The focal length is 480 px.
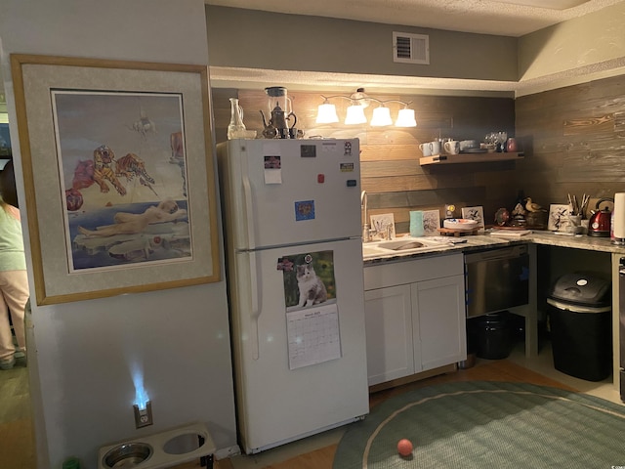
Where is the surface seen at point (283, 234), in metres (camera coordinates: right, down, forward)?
(-0.14, 0.00, 2.38)

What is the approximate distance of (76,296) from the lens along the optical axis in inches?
81.2

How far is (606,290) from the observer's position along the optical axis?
3020mm

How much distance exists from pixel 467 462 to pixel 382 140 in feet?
7.39

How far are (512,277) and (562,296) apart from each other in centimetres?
35

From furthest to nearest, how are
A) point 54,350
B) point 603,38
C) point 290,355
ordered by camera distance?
point 603,38 → point 290,355 → point 54,350

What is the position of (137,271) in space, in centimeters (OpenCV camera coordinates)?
(-80, 17, 216)

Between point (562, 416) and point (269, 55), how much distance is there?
2624 millimetres

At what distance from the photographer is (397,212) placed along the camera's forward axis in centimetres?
369

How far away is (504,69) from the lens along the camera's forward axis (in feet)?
11.3

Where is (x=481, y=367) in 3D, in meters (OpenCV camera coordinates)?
(1.21, 0.95, 3.38)

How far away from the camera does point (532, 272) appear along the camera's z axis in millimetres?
3471

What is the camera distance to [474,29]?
3240mm

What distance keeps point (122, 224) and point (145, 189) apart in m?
0.19

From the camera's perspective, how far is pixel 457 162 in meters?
3.64

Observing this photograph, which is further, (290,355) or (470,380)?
(470,380)

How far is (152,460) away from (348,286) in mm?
1238

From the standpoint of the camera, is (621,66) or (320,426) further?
(621,66)

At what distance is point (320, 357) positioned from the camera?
252 centimetres

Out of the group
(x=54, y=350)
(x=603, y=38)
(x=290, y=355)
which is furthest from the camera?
(x=603, y=38)

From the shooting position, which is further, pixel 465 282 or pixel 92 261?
pixel 465 282

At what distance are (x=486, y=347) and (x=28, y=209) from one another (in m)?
3.04

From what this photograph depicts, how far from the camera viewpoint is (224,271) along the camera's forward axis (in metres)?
2.37
